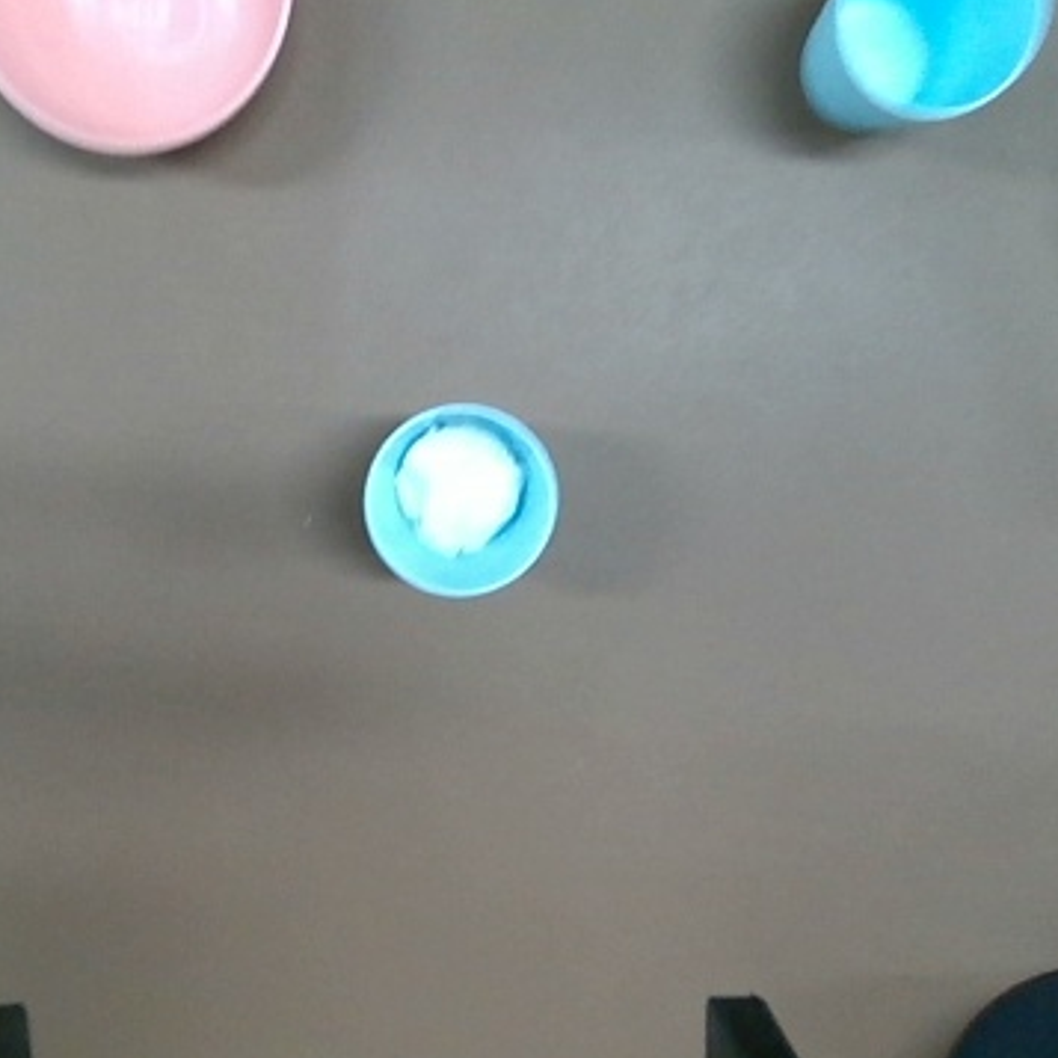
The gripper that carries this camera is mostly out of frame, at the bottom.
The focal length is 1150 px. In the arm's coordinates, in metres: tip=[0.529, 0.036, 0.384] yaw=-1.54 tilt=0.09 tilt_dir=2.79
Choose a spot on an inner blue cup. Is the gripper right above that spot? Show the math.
Inner blue cup: pixel (451, 576)
Going straight down, the gripper lands at: (443, 570)
Offset right in the image ~ 0.003 m
Offset up in the image ~ -0.003 m
Image right, in the arm's axes = (cos(yaw), sin(yaw)) = (cos(-1.54), sin(-1.54)) = (0.031, -1.000)
Image up, in the arm's axes = (-sin(yaw), cos(yaw)) = (1.000, 0.031)
Move = offset right * image right + offset up * image up = 0.003 * (0.031, -1.000) + (-0.003) * (1.000, 0.031) = (-0.003, -0.003) m
Goal = tip + move = (0.529, 0.036) + (-0.003, -0.003) = (0.526, 0.033) m
Length of the move = sqrt((-0.003)**2 + (-0.003)**2) = 0.004 m
Lined up (within 0.02 m)? 0.004 < 0.02, so yes
